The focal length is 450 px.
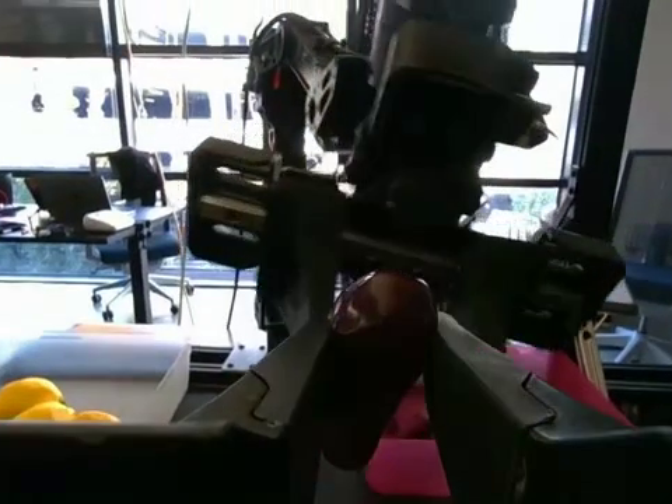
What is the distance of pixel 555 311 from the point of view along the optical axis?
0.20 m

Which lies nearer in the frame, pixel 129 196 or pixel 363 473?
pixel 363 473

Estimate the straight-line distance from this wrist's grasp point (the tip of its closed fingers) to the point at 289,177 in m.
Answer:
0.10

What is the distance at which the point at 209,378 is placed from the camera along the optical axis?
589 mm

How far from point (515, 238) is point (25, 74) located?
3820mm

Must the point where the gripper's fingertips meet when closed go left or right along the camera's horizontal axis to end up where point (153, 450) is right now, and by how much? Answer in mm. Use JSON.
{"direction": "left", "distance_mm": 25}

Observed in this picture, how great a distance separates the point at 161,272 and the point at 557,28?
3009 mm

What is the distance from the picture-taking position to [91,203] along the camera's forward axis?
203.3 cm

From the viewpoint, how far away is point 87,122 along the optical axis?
315.3 cm

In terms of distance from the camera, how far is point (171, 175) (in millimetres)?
3255

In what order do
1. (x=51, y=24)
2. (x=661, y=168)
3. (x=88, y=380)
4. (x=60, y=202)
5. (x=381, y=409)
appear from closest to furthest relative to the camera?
(x=381, y=409) < (x=88, y=380) < (x=60, y=202) < (x=661, y=168) < (x=51, y=24)

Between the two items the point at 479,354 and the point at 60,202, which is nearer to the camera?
the point at 479,354

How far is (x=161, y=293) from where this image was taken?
8.827 feet

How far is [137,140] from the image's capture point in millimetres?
3209

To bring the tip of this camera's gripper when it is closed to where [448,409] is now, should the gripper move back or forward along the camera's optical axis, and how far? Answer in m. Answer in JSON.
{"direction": "back", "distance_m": 0.022}

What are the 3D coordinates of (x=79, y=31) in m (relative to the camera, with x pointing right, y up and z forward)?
(-1.727, 1.483, 3.045)

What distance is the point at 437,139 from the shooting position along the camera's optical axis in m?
0.18

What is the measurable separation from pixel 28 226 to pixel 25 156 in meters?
1.63

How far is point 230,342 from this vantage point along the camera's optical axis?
2.176 feet

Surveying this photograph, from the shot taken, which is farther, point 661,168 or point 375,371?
point 661,168

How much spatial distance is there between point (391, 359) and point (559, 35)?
11.746 feet

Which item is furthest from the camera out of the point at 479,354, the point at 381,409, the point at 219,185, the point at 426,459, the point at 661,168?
the point at 661,168

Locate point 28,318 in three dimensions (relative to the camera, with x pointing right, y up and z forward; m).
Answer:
(-1.877, -0.406, 2.752)

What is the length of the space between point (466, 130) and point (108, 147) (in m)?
3.50

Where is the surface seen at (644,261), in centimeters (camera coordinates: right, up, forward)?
(160.8, -4.7, 233.1)

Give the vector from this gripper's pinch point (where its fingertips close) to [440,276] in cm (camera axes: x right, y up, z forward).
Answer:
(3.4, 1.0, 8.5)

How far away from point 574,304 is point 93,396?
55.9 cm
